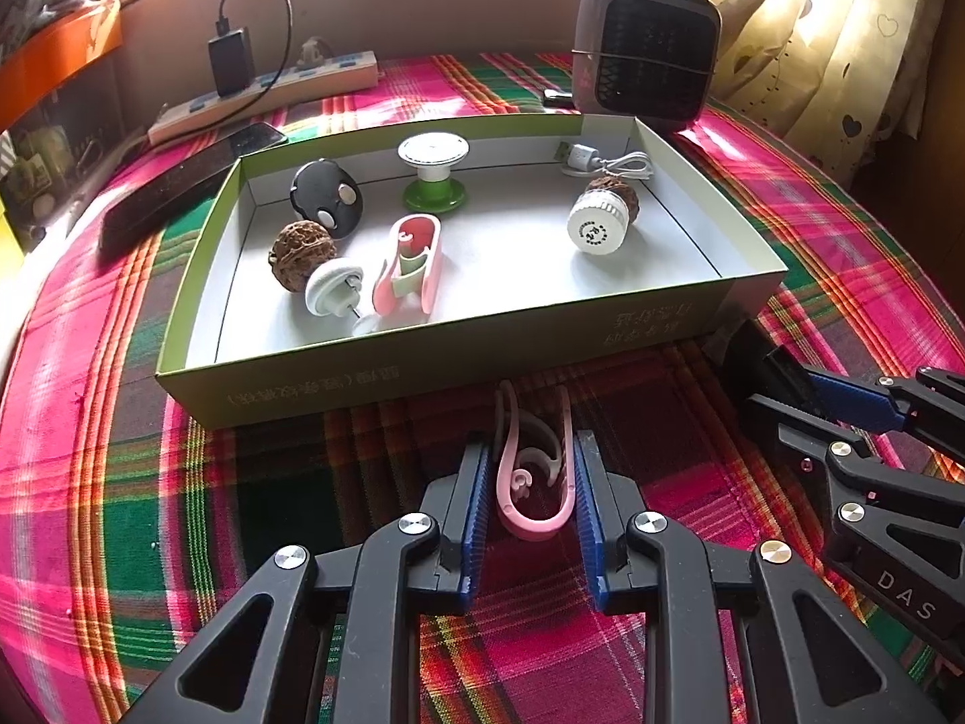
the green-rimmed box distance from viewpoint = 15 cm.
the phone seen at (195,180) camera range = 20 cm.
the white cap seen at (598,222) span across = 3 cm.
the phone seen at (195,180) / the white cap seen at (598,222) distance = 27 cm.
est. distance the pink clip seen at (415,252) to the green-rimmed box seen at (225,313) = 9 cm.
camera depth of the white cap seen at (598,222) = 18 cm.
